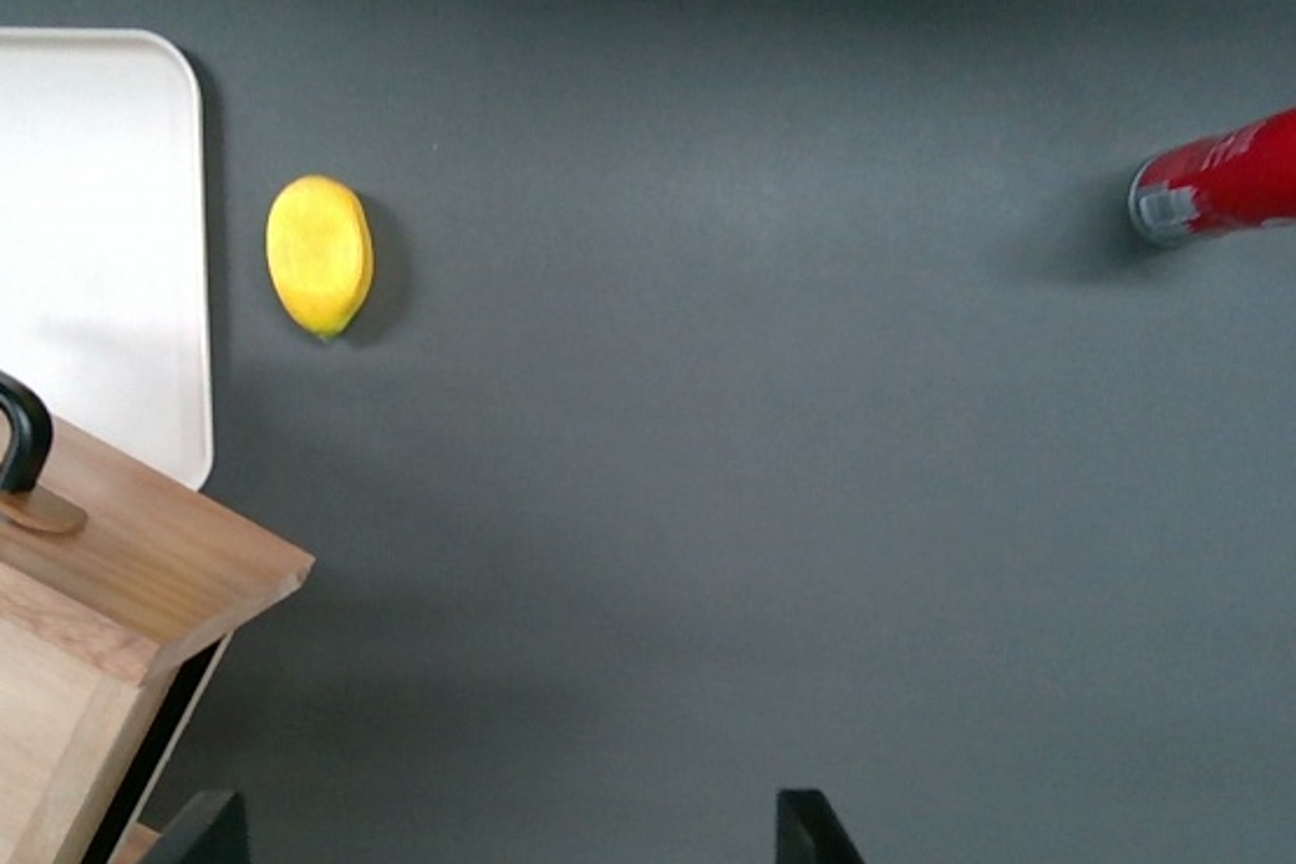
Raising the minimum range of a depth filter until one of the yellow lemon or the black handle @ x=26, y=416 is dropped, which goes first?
The black handle
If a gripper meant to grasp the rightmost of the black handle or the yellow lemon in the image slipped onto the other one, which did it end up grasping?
The black handle
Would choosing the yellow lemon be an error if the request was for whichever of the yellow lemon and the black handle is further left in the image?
Yes
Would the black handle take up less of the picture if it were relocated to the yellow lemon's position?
Yes
